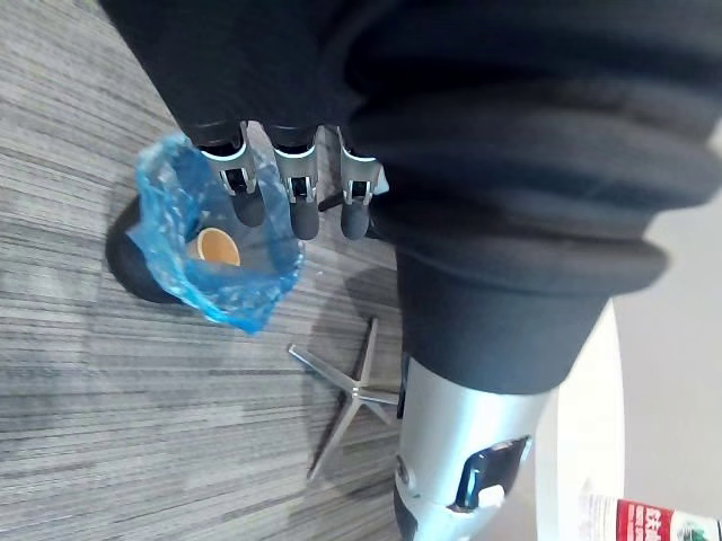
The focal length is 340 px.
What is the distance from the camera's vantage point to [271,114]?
0.270 feet

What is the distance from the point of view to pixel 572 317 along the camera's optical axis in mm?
64

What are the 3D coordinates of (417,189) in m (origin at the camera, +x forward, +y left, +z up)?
(0.063, -0.009, 0.017)

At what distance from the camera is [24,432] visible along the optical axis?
17.62 inches

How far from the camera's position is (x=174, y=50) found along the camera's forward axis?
0.065 meters

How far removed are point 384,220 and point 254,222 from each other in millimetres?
138

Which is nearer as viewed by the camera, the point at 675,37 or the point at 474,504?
the point at 675,37

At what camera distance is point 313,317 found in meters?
0.790

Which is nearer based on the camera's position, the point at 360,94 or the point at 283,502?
the point at 360,94

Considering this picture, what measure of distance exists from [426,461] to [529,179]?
77 millimetres

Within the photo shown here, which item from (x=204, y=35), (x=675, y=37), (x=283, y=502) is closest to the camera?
(x=675, y=37)

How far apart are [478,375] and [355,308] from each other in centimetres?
82.0

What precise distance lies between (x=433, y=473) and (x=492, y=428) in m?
0.026

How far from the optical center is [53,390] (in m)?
0.469

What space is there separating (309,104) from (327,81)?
0.012m

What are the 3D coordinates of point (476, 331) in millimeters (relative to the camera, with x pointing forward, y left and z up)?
(68, -21, -10)

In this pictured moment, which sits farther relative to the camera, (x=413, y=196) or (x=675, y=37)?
(x=413, y=196)

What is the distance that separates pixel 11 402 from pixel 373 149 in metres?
0.626

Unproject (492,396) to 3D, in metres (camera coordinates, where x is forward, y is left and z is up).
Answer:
(0.074, -0.027, -0.025)

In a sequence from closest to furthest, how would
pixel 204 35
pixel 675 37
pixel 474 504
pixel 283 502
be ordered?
1. pixel 675 37
2. pixel 204 35
3. pixel 474 504
4. pixel 283 502

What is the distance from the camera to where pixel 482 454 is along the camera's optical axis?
3.29 inches

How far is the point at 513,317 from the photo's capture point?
64 millimetres

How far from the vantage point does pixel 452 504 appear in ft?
0.316
